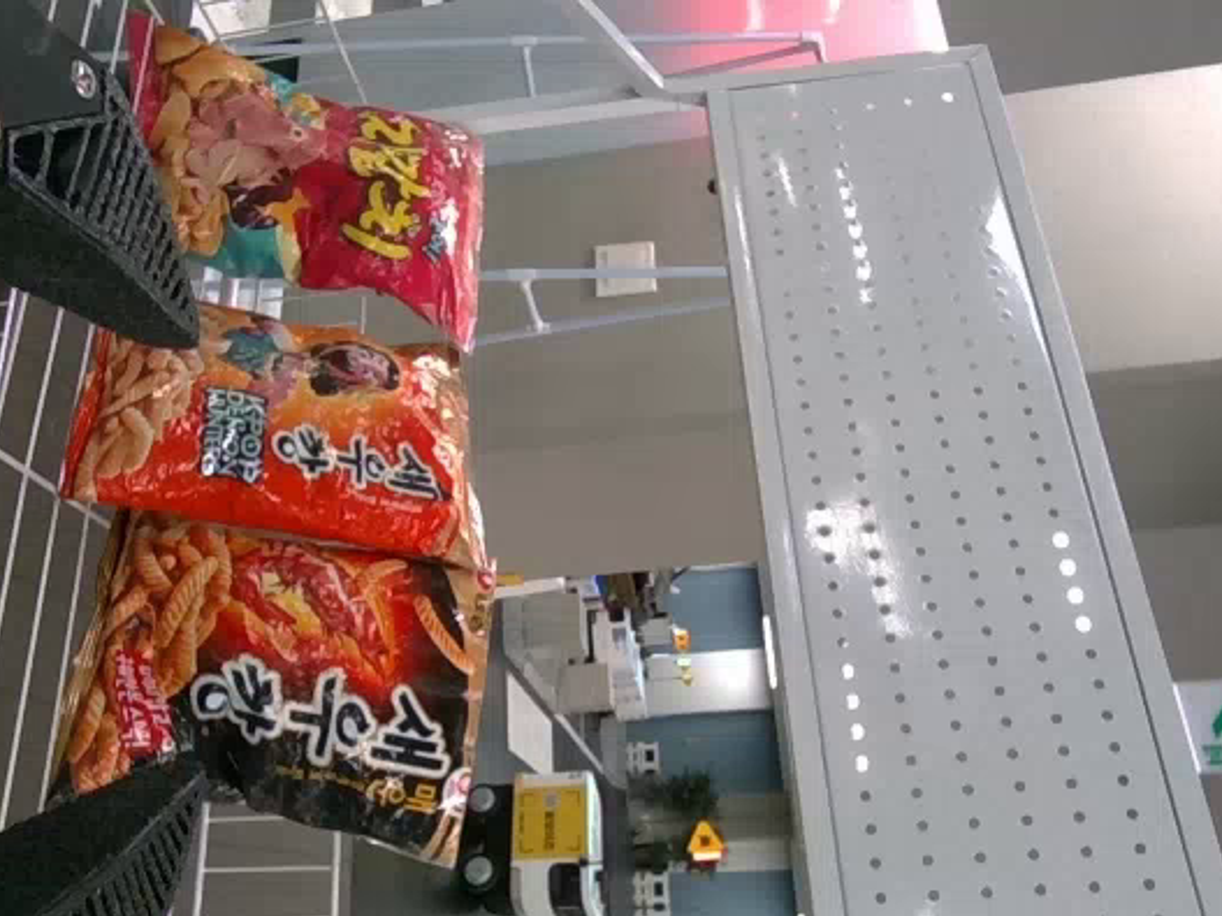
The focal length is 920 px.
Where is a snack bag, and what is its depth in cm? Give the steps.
Position in the image: (297, 186)
Opposite edges: (267, 276), (328, 103)
Size in the image = √((328 - 267)² + (276 - 103)²) = 183 px
True size ≈ 12.0 cm
Depth = focal length · true size / size in the image = 920 · 12.0 / 183 = 60.3 cm
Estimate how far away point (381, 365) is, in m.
0.529
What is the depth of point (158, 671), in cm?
44.1
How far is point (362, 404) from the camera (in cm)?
50.9
